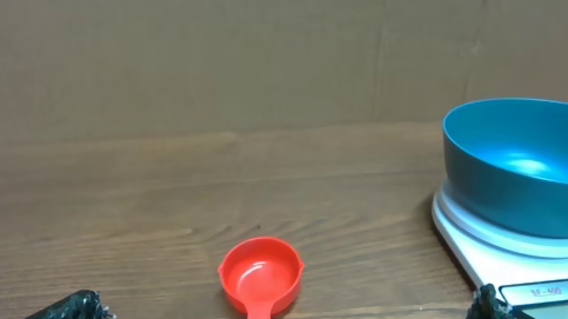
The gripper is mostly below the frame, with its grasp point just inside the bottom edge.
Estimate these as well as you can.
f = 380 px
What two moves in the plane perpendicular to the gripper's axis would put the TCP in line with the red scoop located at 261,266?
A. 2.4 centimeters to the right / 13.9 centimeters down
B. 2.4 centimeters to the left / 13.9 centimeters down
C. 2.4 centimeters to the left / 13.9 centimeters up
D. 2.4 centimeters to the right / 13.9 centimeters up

B.

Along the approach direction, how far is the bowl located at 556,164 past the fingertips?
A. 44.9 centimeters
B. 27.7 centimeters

B.

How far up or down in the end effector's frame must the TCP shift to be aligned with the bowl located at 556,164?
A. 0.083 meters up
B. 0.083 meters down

B.

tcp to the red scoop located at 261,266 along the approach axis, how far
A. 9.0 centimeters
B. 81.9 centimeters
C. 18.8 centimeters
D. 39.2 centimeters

C.

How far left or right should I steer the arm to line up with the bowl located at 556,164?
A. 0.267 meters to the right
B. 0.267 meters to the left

A.

